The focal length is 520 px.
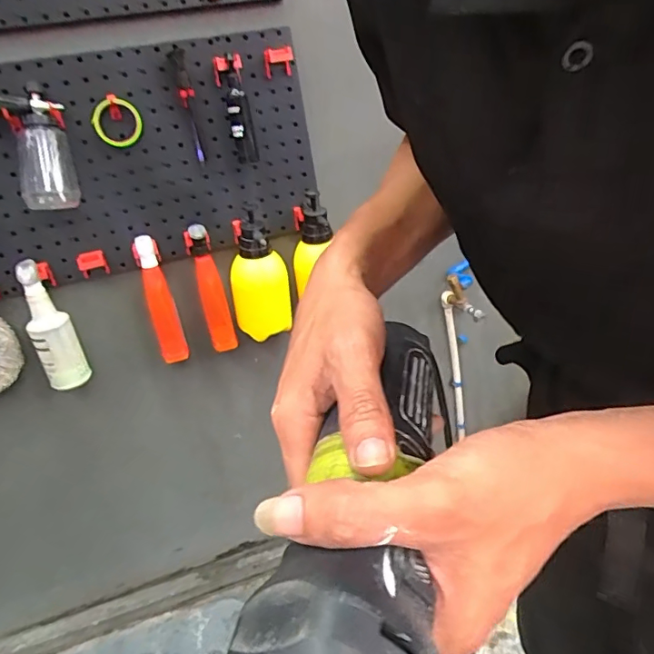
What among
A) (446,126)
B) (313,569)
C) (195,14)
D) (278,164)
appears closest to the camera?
(313,569)

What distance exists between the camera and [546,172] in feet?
0.74

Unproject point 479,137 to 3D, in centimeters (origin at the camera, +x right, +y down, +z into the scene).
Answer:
(7.6, -9.5, 26.1)

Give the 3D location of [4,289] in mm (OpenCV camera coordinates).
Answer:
(-662, -77, 1055)

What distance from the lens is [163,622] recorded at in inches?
52.85

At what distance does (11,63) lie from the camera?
951 mm

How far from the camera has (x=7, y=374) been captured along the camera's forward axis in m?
1.09

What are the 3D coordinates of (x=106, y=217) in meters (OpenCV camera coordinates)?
(-0.464, -0.231, 1.085)

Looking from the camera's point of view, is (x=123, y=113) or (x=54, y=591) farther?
(x=54, y=591)

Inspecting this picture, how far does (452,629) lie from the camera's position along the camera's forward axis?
0.21 meters

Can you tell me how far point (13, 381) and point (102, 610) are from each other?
65.7 cm

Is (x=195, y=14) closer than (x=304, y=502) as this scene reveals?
No

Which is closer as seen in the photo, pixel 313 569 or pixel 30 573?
pixel 313 569

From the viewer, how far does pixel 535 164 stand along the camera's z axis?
23.1 cm

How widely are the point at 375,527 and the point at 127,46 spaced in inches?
43.32

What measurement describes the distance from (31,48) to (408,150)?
0.89 meters

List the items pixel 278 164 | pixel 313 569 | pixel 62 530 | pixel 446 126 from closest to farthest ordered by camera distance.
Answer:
1. pixel 313 569
2. pixel 446 126
3. pixel 278 164
4. pixel 62 530

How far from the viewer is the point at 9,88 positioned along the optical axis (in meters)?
0.94

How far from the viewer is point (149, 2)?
1.00 m

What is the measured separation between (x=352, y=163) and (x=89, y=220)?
579mm

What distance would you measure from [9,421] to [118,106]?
0.71 meters

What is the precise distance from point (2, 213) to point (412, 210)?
0.97 meters

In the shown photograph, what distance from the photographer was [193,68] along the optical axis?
3.426 ft
